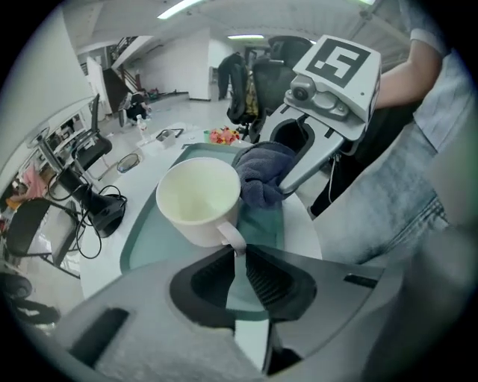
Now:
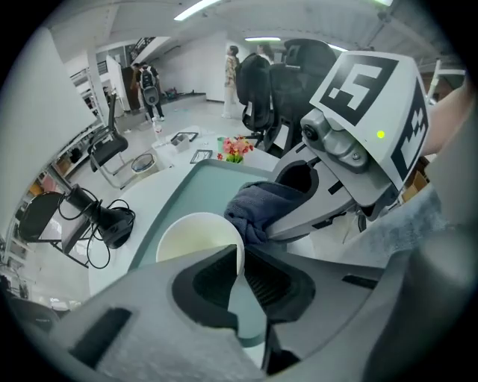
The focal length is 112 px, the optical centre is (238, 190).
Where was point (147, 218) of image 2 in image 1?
[139, 199]
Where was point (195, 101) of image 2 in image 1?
[177, 101]
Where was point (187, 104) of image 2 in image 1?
[170, 103]
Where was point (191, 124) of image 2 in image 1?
[176, 121]
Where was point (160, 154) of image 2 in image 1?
[145, 152]
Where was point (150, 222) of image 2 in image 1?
[143, 204]
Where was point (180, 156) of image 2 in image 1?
[166, 152]
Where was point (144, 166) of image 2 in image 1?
[130, 166]
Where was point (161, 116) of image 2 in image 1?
[144, 116]
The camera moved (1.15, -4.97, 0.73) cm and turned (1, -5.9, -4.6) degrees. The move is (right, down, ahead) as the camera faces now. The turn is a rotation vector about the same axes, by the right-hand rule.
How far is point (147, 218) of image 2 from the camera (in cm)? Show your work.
Same point in image 1: (139, 199)
Lens distortion: too large to triangulate
Depth ≈ 19.6 cm
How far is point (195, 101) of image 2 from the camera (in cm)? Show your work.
Same point in image 1: (177, 101)
Lens distortion: too large to triangulate
Depth ≈ 331.2 cm
